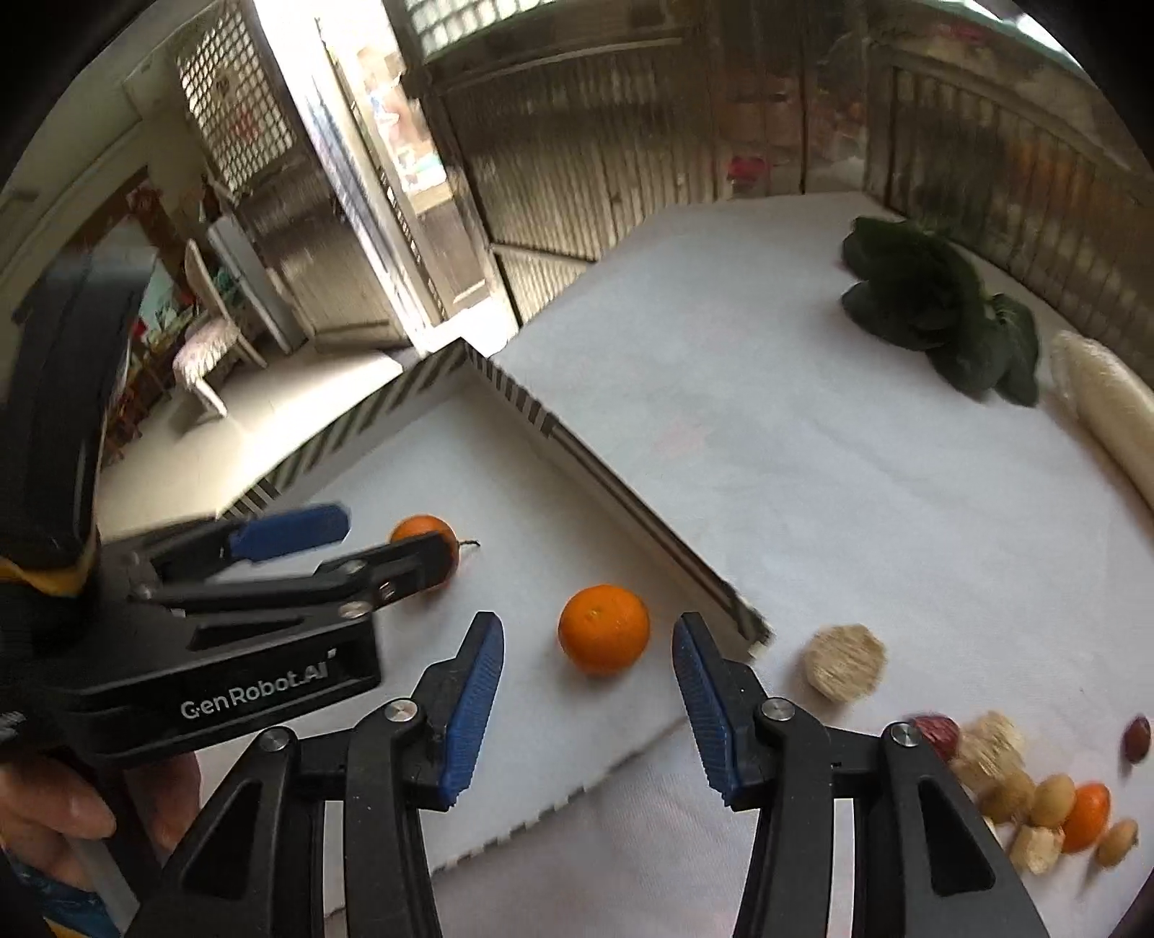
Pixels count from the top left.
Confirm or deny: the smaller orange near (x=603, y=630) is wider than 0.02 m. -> yes
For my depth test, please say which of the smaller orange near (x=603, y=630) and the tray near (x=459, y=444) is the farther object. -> the tray
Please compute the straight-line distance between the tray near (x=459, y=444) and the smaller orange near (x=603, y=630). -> 141 mm
